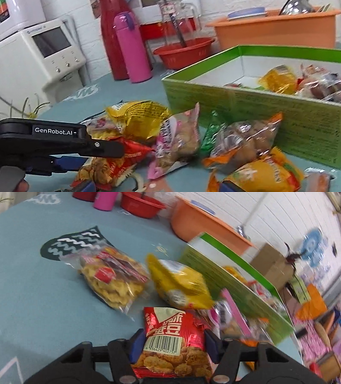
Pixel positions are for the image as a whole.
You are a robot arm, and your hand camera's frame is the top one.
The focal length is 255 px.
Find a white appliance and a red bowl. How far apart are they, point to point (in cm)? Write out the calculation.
White appliance: at (34, 50), depth ≈ 76.2 cm
Red bowl: at (184, 52), depth ≈ 65.0 cm
Difference across the image ≈ 49.0 cm
Depth difference = 76.2 - 65.0 = 11.2 cm
Total distance = sqrt(difference across the image^2 + depth difference^2) = sqrt(49.0^2 + 11.2^2) = 50.3 cm
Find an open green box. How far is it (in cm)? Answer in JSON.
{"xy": [258, 108], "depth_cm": 25.5}
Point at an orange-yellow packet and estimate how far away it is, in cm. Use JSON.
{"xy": [265, 176], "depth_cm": 18.3}
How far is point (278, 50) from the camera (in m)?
0.409
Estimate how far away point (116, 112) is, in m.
0.317
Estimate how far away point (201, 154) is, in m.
0.295
